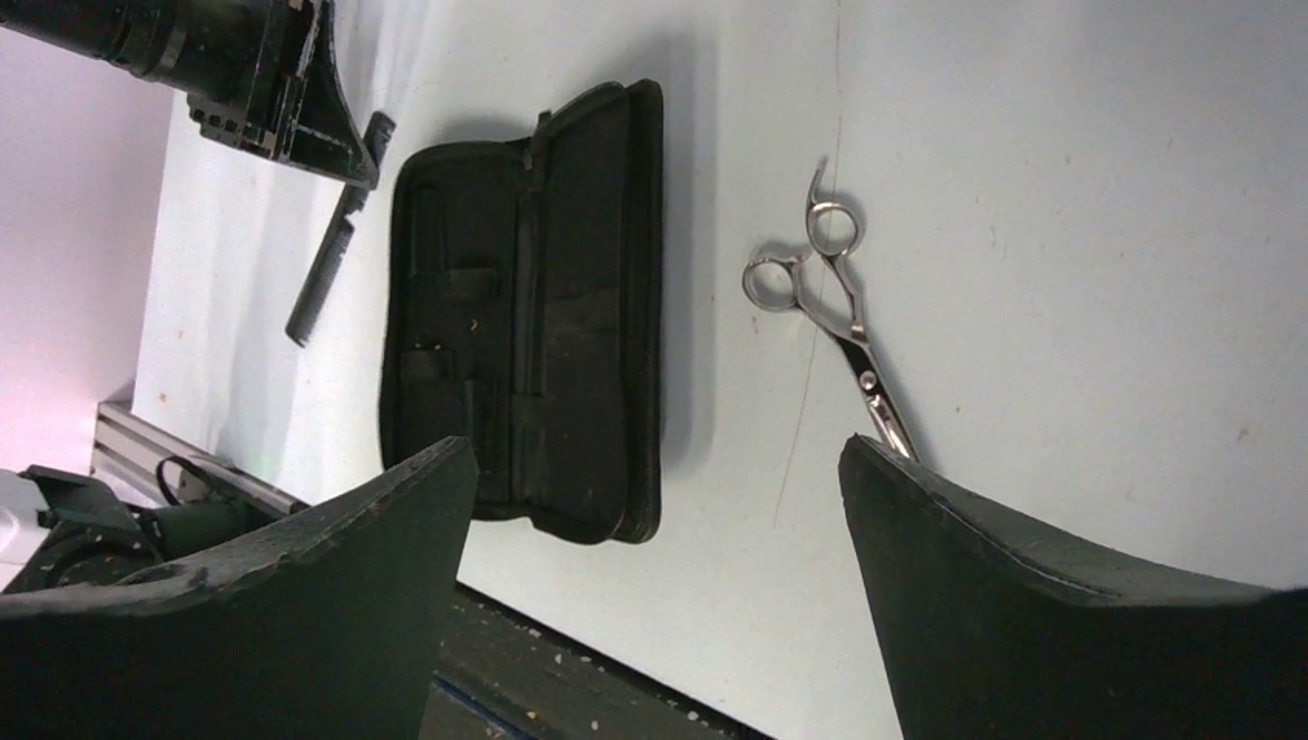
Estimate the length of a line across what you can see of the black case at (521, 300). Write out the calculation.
Actual span: about 21.3 cm
Endpoints: (519, 515), (523, 138)
Span in pixels = sqrt((523 - 519)^2 + (515 - 138)^2) = 377 px
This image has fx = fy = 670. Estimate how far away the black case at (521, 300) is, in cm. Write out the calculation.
Depth = focal length * actual span / span in pixels = 670 * 21.3 / 377 = 37.9 cm
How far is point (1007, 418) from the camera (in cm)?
25.5
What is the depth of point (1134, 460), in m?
0.23
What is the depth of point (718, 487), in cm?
31.8
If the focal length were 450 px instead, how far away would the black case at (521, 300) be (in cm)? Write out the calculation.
Depth = focal length * actual span / span in pixels = 450 * 21.3 / 377 = 25.4 cm
